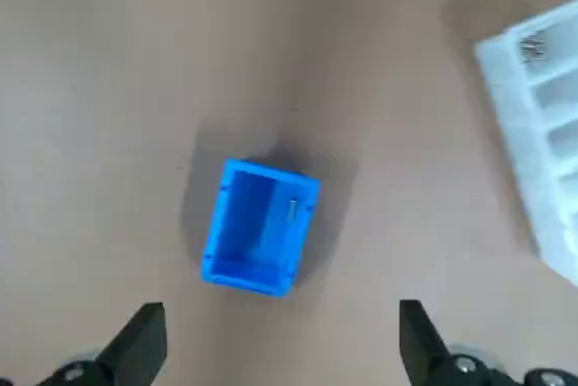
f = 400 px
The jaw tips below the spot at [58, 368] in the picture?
No
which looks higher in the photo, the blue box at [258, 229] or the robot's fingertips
The blue box at [258, 229]
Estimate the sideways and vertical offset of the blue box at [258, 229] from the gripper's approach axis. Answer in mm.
61 millimetres to the left / 82 millimetres down
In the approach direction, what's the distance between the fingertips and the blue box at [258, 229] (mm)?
390 millimetres
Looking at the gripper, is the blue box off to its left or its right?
Left
